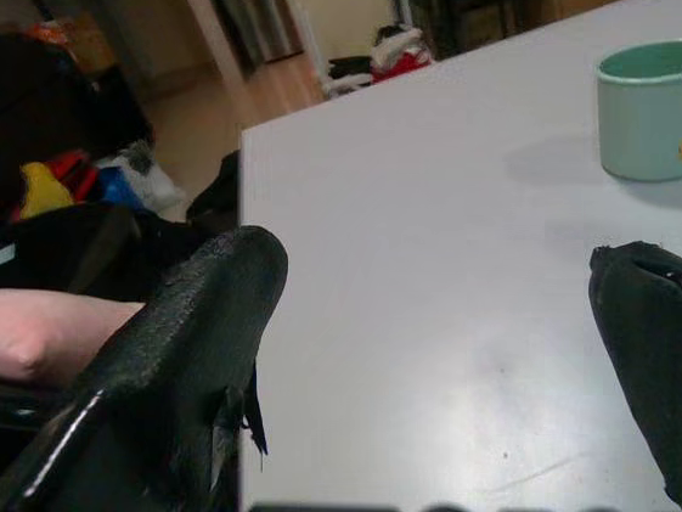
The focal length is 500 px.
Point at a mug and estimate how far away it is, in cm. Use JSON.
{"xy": [659, 110], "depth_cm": 33.0}
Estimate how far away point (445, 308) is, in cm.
31.7
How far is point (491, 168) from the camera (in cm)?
44.3
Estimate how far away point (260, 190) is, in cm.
52.9
